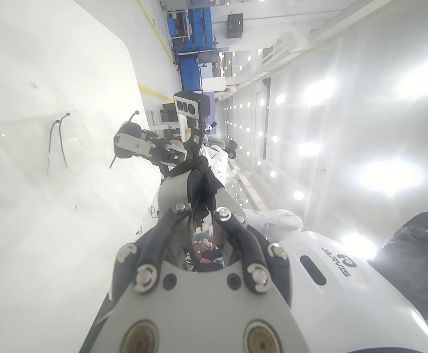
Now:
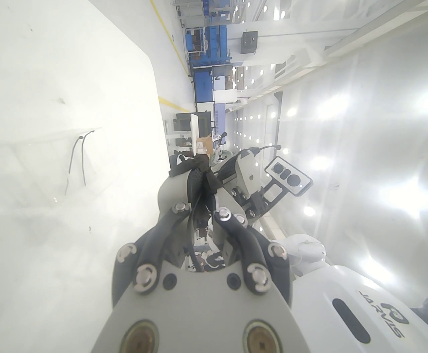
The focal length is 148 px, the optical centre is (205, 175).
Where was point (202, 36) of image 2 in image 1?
[185, 20]
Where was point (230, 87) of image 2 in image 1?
[218, 75]
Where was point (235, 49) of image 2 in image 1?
[221, 34]
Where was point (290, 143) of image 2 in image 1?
[280, 130]
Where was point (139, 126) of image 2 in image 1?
[119, 113]
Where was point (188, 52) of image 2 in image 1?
[172, 37]
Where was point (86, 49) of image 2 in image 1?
[54, 33]
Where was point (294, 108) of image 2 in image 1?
[282, 95]
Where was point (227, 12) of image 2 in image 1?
out of view
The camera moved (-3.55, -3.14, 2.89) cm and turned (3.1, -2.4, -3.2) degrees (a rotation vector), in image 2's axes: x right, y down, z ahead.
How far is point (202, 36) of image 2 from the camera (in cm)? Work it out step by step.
Same point in image 1: (185, 20)
Lens distortion: small
Corrected for the turn = (185, 20) rotated by (-3.1, 2.4, 3.2) degrees = (200, 36)
Disparity in x = 200 - 202 = -2 px, too small to triangulate
Depth ≈ 469.0 cm
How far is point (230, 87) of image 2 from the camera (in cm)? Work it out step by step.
Same point in image 1: (218, 75)
Lens distortion: small
Corrected for the turn = (218, 75) rotated by (-3.1, 2.4, 3.2) degrees = (229, 87)
Disparity in x = 229 - 230 = -1 px, too small to triangulate
Depth ≈ 616.8 cm
